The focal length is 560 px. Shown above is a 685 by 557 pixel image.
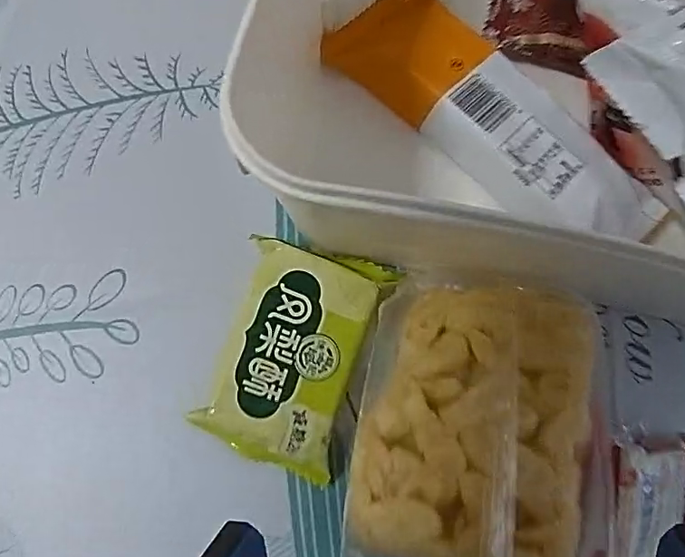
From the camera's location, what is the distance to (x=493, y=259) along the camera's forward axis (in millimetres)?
134

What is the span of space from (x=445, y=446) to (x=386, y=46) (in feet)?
0.43

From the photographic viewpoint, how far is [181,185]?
0.19m

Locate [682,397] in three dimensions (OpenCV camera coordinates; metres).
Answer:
(0.127, 0.042, 0.179)

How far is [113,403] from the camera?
17.6 cm

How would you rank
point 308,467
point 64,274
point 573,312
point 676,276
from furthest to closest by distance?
point 64,274, point 308,467, point 573,312, point 676,276

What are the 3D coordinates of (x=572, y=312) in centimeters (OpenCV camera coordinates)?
(5.9, 0.8, 13.6)

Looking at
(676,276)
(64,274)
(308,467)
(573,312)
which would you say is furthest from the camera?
(64,274)

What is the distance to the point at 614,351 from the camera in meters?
0.18

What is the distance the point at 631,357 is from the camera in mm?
181

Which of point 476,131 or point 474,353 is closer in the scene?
point 474,353

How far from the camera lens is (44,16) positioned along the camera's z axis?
0.20m

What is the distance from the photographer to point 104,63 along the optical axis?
19.7 cm

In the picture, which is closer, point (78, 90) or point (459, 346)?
point (459, 346)

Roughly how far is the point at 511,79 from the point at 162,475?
0.17 metres

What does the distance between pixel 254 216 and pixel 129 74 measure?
0.265 feet

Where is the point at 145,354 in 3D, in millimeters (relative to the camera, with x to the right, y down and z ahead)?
(-67, 23, 179)

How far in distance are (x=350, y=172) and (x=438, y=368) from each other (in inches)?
3.07

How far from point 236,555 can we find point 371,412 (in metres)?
0.05

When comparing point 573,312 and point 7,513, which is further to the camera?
point 7,513

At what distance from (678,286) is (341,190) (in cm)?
8.3

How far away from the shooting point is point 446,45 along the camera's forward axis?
177 mm

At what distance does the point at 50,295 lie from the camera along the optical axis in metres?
0.18
